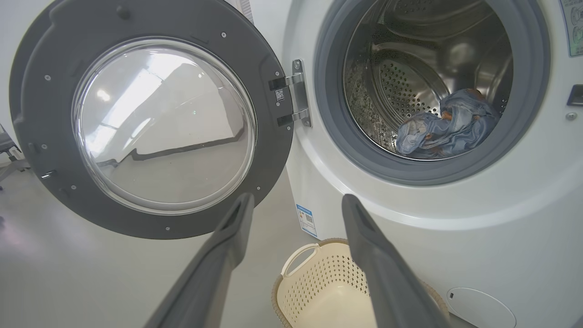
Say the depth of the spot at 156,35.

about 12.6in

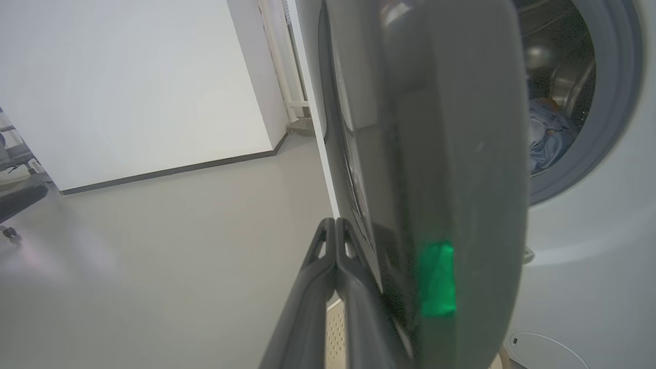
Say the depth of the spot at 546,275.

about 11.9in

